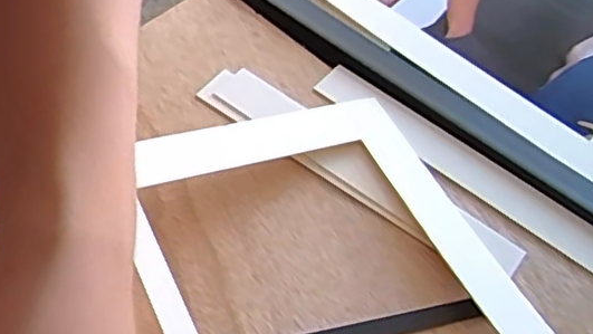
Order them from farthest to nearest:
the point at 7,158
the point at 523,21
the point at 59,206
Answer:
the point at 523,21 > the point at 7,158 > the point at 59,206

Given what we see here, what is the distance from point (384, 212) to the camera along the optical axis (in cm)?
35.4

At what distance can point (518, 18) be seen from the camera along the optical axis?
45.7 centimetres

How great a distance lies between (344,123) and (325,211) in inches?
2.25

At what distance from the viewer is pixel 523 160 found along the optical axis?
38.4 centimetres

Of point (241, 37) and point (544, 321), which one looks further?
point (241, 37)

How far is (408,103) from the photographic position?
1.303 ft

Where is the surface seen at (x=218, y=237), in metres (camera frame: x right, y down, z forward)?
(-0.037, 0.033, 0.336)

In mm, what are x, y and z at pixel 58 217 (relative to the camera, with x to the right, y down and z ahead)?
(-65, 14, 193)

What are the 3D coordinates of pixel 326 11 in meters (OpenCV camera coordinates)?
(0.018, -0.092, 0.426)

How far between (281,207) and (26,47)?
15.9 centimetres

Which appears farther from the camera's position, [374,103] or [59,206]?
[374,103]

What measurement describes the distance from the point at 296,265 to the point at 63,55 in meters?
0.159

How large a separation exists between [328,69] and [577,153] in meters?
0.142

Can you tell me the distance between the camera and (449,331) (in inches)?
12.74

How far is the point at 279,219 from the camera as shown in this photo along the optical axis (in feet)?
1.134

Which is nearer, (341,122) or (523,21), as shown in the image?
(341,122)

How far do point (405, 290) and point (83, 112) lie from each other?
184 mm

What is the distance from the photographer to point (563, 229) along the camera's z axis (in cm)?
36.5

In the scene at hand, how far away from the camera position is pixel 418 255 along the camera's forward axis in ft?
1.127

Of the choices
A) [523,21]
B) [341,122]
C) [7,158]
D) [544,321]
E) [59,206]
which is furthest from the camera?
[523,21]

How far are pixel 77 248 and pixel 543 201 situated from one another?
0.847 feet

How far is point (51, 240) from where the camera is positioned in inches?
7.49
